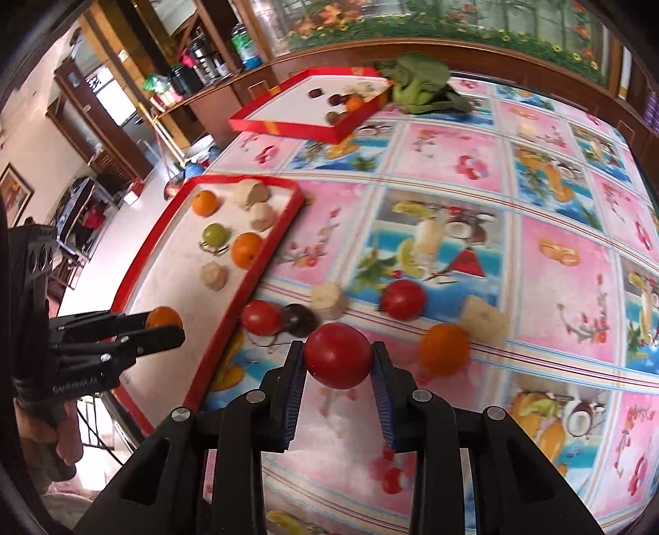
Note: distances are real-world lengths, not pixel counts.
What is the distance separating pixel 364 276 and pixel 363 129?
243mm

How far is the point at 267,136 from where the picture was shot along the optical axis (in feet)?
1.230

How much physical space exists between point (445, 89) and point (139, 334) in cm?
45.2

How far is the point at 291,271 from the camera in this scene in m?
0.236

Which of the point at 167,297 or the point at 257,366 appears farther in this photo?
the point at 167,297

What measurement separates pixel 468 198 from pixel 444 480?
24.8cm

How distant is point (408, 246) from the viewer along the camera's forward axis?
216 mm

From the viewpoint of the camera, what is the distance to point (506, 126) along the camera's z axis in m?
0.264

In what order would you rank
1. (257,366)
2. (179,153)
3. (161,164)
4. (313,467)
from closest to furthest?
(313,467)
(257,366)
(179,153)
(161,164)

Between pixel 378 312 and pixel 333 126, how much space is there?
0.249 meters

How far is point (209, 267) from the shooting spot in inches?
9.25

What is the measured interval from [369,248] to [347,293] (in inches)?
1.84

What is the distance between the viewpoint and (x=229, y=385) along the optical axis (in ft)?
0.650

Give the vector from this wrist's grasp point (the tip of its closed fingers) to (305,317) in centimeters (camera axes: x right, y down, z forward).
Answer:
(-2.4, -1.1, 5.7)

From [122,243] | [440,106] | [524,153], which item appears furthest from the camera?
[122,243]

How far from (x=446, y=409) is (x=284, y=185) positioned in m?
0.264

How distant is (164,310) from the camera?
0.540ft

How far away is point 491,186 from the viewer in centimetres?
22.2

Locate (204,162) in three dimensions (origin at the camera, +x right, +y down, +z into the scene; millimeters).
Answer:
(-925, -848, 1464)

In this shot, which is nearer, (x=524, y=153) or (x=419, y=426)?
(x=419, y=426)

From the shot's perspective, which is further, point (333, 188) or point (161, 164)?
point (161, 164)

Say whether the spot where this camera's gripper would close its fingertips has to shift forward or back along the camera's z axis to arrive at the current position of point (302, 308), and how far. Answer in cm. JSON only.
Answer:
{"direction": "forward", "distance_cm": 6.0}

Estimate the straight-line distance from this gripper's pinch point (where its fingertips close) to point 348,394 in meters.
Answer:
0.064

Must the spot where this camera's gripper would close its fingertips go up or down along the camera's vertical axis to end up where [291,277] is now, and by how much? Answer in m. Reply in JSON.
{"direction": "up", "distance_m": 0.042}

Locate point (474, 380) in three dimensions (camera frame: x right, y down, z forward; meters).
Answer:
(0.100, 0.071, 0.154)

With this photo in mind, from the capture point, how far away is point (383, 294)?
0.589ft

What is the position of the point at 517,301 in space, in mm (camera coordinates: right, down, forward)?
(148, 15, 169)
